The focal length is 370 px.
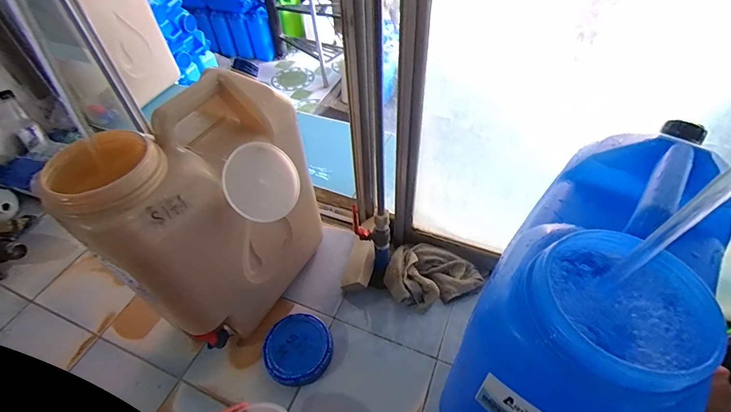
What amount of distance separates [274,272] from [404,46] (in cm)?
44.4

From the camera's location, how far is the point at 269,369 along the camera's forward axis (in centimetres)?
64.4

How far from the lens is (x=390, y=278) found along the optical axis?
0.722m

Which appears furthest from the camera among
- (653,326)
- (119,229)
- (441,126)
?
(441,126)

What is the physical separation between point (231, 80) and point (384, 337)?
20.03 inches

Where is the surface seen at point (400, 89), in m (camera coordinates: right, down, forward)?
(0.050, -0.165, 0.523)

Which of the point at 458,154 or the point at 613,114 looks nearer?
the point at 613,114

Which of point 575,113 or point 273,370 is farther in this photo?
point 273,370

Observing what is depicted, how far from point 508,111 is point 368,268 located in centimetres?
37.6

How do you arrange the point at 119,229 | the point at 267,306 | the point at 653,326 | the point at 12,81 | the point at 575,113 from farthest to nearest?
the point at 12,81 > the point at 267,306 > the point at 575,113 > the point at 119,229 > the point at 653,326

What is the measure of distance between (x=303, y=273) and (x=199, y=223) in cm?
36.4

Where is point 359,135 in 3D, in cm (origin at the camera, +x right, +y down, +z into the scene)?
(-1.0, -12.7, 66.7)

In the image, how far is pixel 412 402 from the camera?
0.614 meters

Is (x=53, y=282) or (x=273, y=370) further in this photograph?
(x=53, y=282)

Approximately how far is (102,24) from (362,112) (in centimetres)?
91.8

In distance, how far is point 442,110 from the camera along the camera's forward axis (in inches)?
22.45

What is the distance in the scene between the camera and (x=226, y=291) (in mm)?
576

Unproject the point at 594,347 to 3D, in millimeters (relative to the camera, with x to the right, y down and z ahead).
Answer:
(156, 97, 253)

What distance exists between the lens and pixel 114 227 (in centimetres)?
39.6

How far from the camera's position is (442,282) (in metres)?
0.736

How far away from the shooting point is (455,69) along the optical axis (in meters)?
0.524

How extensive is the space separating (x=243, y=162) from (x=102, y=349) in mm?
550

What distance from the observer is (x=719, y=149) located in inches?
16.88
